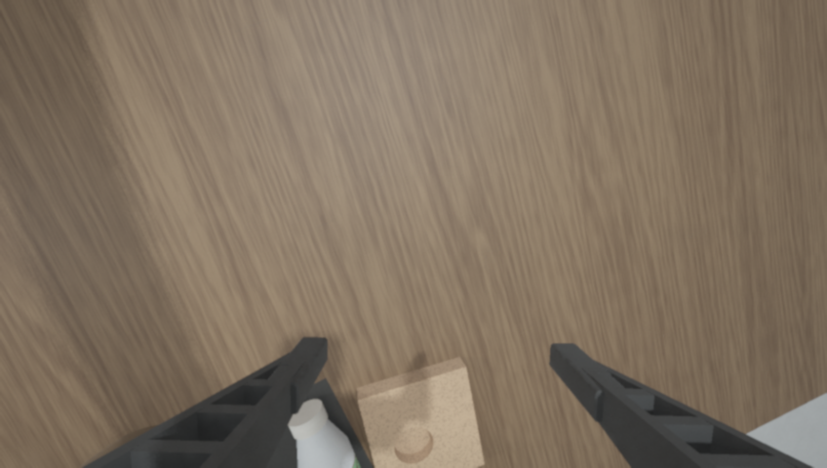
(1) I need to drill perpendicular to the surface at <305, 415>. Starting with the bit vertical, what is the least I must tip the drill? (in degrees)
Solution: 90
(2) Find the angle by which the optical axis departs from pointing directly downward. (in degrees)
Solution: 14
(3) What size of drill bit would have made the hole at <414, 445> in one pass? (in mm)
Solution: 37
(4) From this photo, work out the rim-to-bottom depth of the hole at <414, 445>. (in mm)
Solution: 12
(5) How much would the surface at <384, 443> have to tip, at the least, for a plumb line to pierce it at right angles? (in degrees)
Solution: 0
